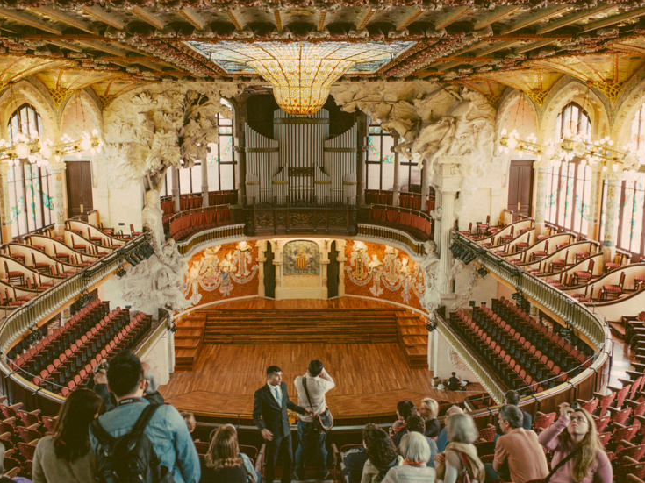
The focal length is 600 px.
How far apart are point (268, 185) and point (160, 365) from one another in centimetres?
792

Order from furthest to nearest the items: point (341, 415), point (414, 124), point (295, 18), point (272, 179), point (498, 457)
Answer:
point (272, 179)
point (414, 124)
point (341, 415)
point (295, 18)
point (498, 457)

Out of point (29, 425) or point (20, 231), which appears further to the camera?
point (20, 231)

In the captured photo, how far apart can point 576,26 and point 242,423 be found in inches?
384

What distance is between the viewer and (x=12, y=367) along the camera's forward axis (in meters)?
10.7

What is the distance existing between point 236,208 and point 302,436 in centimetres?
1676

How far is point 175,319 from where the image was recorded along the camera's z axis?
70.7ft

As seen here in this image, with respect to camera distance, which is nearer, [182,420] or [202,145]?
[182,420]

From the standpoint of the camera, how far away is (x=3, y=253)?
16.7 m

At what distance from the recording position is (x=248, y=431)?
9.47 metres

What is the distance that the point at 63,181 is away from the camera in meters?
20.8

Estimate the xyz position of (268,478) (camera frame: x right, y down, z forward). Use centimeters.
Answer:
(-67, 292, 737)

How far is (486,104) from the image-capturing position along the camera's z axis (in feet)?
64.0

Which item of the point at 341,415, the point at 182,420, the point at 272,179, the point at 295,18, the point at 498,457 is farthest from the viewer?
the point at 272,179

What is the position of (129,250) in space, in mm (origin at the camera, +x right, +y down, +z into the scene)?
(-5774, 263, 17920)

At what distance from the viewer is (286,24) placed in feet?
25.7

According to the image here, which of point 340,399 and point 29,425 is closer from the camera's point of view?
point 29,425

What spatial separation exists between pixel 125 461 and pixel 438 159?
17.6m

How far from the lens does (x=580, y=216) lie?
2265 centimetres

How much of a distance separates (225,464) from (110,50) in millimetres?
8456

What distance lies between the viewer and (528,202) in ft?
87.4

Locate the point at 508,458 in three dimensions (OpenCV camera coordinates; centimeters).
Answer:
(156, 183, 505)

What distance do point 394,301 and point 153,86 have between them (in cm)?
1224
